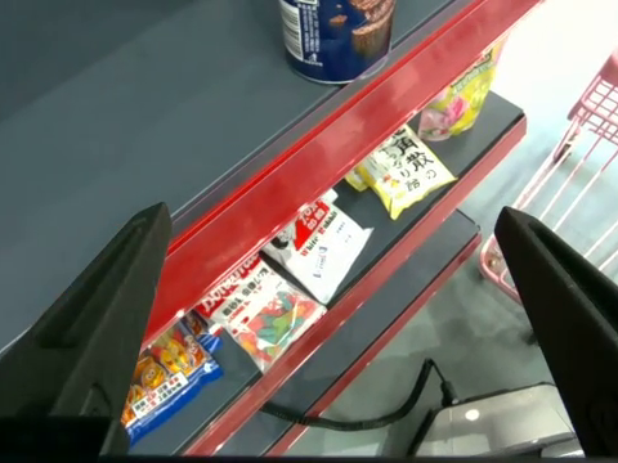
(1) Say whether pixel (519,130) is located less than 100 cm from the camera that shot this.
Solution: Yes.
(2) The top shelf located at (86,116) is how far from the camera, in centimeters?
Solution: 25.7
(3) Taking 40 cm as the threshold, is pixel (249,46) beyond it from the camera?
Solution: No.
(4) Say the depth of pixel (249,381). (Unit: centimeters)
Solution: 58.4
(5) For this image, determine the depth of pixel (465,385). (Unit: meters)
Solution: 1.069
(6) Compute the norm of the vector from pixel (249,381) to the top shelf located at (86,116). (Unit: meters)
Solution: 0.434
